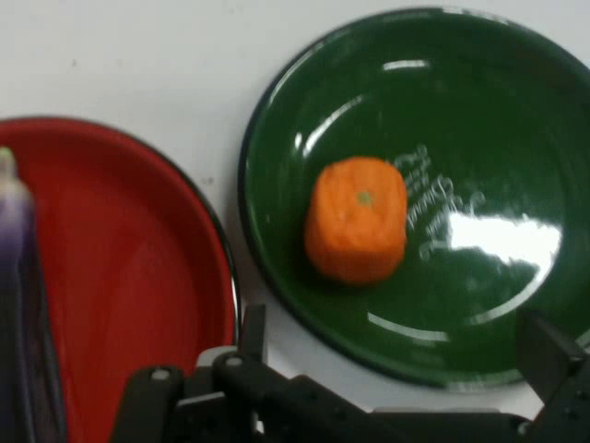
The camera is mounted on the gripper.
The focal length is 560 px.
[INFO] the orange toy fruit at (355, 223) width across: 0.052 metres
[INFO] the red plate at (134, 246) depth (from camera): 0.323 metres
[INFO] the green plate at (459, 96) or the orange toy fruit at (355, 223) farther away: the green plate
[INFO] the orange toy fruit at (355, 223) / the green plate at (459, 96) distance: 0.127 metres
